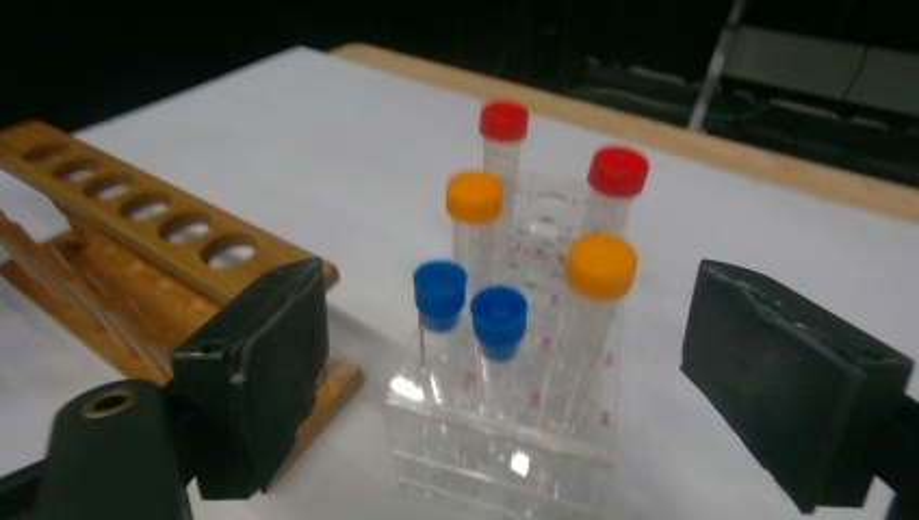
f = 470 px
Q1. Please estimate the real-world length of the blue cap seen at x=499, y=302, taking its longest visible dimension. (Unit: inches) Reply in plain English.
A1. Probably 0.8 inches.

Q2. Please work out how wide the red cap seen at x=616, y=176 is. (Unit: inches) Reply in plain English.
A2. Approximately 0.8 inches.

Q3. The orange cap seen at x=601, y=265 less wide than 0.3 inches? Return a boolean.
A3. False

Q4. Tell me how wide the blue cap seen at x=499, y=302 is. (Unit: inches) Reply in plain English.
A4. About 0.6 inches, judging by the image.

Q5. whats closer to the camera the blue cap seen at x=499, y=302 or the red cap seen at x=616, y=176
Reply in plain English.
A5. The blue cap is nearer the lens.

